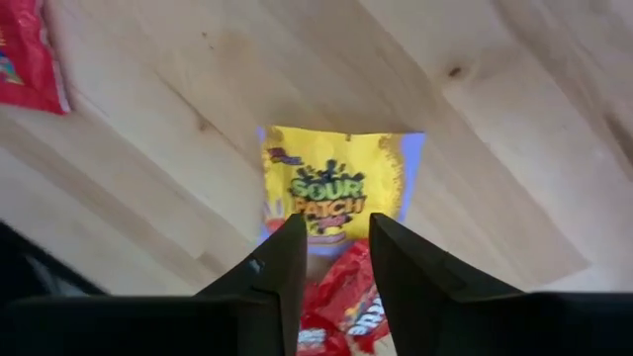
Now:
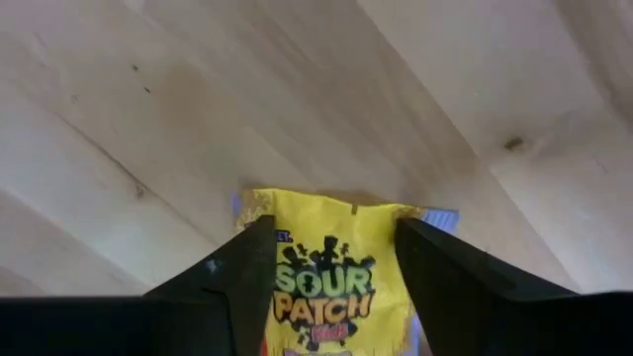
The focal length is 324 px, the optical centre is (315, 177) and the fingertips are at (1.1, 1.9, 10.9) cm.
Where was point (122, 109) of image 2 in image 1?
[194, 63]
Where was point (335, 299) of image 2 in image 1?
[336, 200]
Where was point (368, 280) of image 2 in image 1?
[360, 189]
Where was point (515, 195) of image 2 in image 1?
[464, 113]
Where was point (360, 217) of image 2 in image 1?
[353, 142]
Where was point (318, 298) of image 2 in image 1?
[324, 200]
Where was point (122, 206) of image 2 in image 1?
[191, 137]
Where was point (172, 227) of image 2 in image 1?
[223, 152]
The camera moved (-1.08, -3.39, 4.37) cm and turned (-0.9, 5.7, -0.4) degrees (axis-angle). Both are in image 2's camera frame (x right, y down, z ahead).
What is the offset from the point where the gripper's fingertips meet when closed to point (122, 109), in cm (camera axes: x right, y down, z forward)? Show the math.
In image 1: (194, 63)
Lens distortion: small
Without the rotation = (194, 63) rotated by (0.9, -5.7, 0.4) degrees = (156, 51)
Parallax in y = 51 - 109 = -58 px
Pixels from centre = 51 - 177 = -126 px
Depth = (focal length * move down - pixels from centre * move ahead) / parallax = (324 * (-3.39) - (-126) * 4.37) / (-58) = (-1098.36 - (-550.62)) / (-58) = -547.74 / (-58) = 9.4 cm
Right of the camera = (x - centre x) * depth / focal length = (122 - 315) * 9.4 / 324 = -5.6 cm
Down from the camera = (y - centre y) * depth / focal length = (109 - 177) * 9.4 / 324 = -2.0 cm
From the fingertips = (right, down, depth) - fingertips = (-5.6, -2.0, 9.4) - (1.1, 1.9, 10.9) = (-6.7, -3.9, -1.5) cm
Between the fingers? no
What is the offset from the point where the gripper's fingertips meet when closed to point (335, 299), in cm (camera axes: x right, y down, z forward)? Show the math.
In image 1: (336, 200)
Lens distortion: small
Without the rotation = (336, 200) rotated by (0.9, -5.7, 0.4) degrees = (304, 195)
Parallax in y = 195 - 299 = -104 px
Pixels from centre = 195 - 177 = 18 px
Depth = (focal length * move down - pixels from centre * move ahead) / parallax = (324 * (-3.39) - 18 * 4.37) / (-104) = (-1098.36 - 78.66) / (-104) = -1177.02 / (-104) = 11.3 cm
Right of the camera = (x - centre x) * depth / focal length = (335 - 315) * 11.3 / 324 = 0.7 cm
Down from the camera = (y - centre y) * depth / focal length = (299 - 177) * 11.3 / 324 = 4.3 cm
From the fingertips = (right, down, depth) - fingertips = (0.7, 4.3, 11.3) - (1.1, 1.9, 10.9) = (-0.4, 2.4, 0.4) cm
Between the fingers? no
